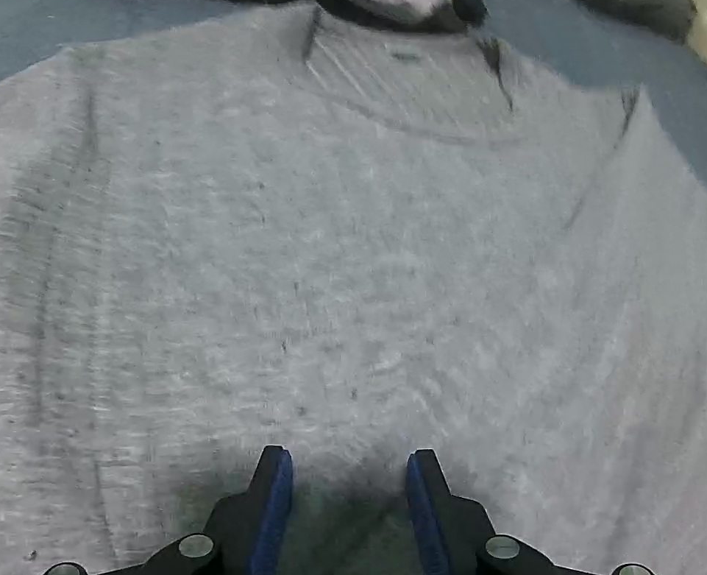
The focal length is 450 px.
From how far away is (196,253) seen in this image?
157 millimetres

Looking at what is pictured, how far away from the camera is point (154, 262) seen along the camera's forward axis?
150mm

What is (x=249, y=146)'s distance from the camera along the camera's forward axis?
0.649 feet

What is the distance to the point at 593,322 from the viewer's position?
7.22 inches

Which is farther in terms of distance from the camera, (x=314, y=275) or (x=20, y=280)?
(x=314, y=275)

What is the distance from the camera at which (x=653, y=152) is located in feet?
0.990

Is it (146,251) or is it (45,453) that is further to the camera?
(146,251)

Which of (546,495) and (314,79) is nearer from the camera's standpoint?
(546,495)

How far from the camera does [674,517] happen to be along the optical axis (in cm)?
14.3

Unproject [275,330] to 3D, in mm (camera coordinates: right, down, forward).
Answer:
(-26, 14, 148)

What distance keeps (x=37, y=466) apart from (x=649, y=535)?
21.9 cm

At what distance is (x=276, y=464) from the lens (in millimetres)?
104

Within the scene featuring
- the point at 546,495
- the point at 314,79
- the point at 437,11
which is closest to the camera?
the point at 546,495

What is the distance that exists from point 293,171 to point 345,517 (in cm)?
14.1

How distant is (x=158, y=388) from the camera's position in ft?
0.412

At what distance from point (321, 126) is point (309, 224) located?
68 millimetres

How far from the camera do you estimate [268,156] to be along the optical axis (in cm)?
19.7

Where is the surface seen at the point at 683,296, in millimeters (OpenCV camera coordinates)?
(193, -1, 215)

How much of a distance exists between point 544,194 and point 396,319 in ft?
0.430

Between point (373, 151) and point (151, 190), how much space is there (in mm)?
105

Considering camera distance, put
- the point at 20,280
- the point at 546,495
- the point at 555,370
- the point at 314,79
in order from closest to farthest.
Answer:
the point at 20,280, the point at 546,495, the point at 555,370, the point at 314,79

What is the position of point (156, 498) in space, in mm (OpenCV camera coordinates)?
(-55, 57, 108)

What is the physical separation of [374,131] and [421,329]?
0.116m
